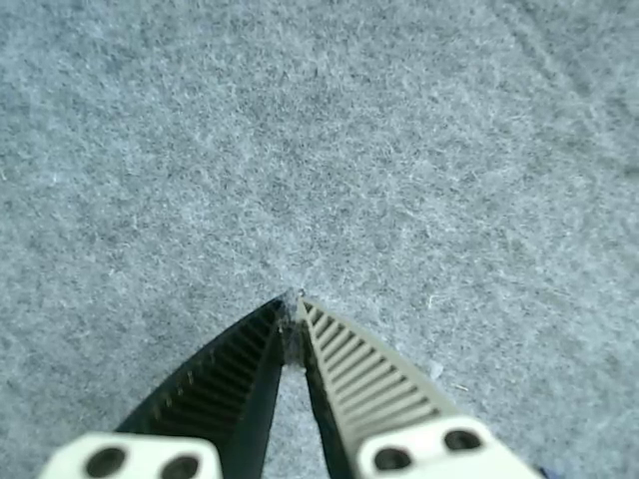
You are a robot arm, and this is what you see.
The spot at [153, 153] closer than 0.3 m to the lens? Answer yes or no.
Yes
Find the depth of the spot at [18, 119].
Its depth is about 0.141 m.
